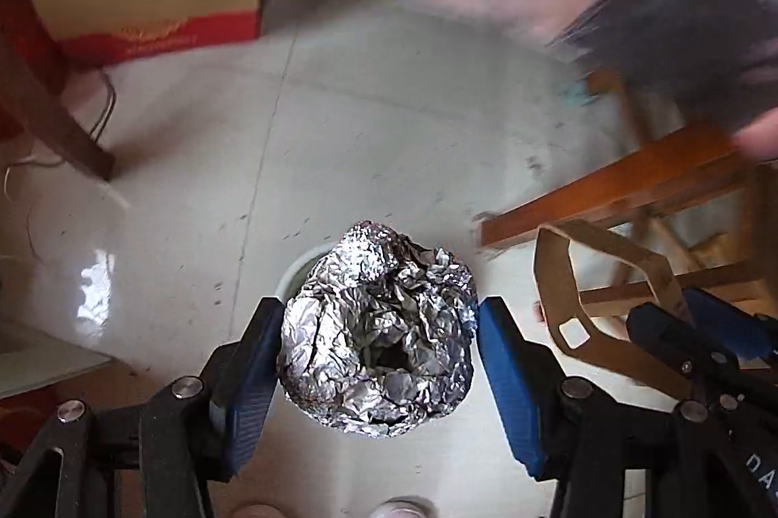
Input: Please determine how far apart the crumpled foil ball at (379, 342) and the red-banded carton at (159, 17) are.
Output: Approx. 64.1 centimeters.
Input: The crumpled foil ball at (379, 342) — how wide is it in reality?
Output: Approx. 4.9 centimeters.
